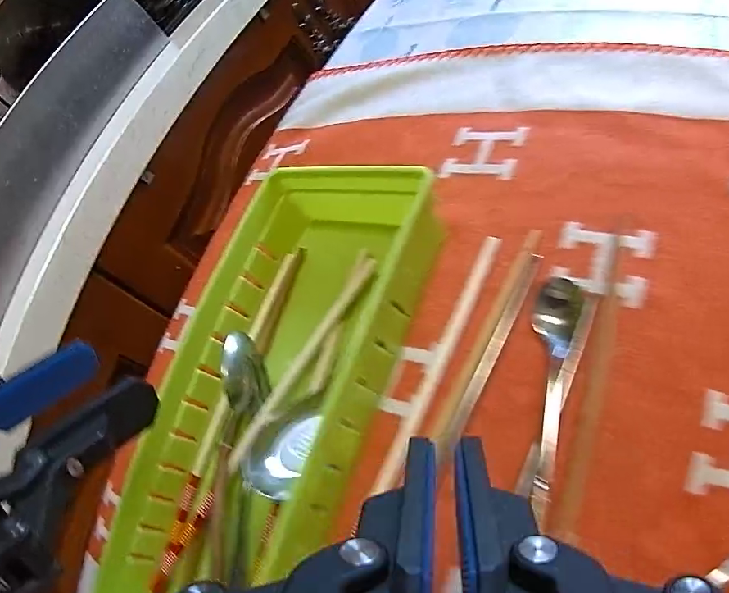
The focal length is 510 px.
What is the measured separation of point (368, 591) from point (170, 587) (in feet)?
0.830

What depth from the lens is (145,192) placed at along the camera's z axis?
0.412 meters

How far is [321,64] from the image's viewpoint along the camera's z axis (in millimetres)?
591

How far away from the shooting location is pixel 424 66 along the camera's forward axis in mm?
367

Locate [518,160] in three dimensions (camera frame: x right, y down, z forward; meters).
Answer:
(0.089, -0.081, 0.278)

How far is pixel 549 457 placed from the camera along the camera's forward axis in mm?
194

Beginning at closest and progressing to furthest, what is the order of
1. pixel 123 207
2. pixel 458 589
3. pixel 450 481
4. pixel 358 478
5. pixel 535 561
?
pixel 535 561 < pixel 458 589 < pixel 450 481 < pixel 358 478 < pixel 123 207

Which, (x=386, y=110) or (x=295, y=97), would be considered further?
(x=295, y=97)

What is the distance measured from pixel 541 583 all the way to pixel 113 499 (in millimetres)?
343

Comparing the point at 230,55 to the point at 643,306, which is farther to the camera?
the point at 230,55

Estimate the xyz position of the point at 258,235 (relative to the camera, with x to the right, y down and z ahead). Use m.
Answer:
(-0.066, -0.038, 0.306)

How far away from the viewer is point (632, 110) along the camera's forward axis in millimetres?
256

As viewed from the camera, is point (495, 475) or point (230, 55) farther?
point (230, 55)

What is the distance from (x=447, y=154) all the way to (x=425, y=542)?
26.7cm

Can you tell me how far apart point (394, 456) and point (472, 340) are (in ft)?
0.219

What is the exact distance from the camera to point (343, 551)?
7.9cm

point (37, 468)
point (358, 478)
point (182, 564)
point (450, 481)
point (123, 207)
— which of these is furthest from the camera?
point (123, 207)

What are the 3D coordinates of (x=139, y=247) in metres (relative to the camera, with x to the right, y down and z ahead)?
(-0.202, -0.045, 0.416)

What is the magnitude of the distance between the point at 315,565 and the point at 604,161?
25.4 cm

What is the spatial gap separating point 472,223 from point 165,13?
18.94 inches

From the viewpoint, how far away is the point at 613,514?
6.68 inches

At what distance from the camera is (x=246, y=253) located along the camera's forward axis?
30.2 centimetres

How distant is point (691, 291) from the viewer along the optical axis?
7.64 inches
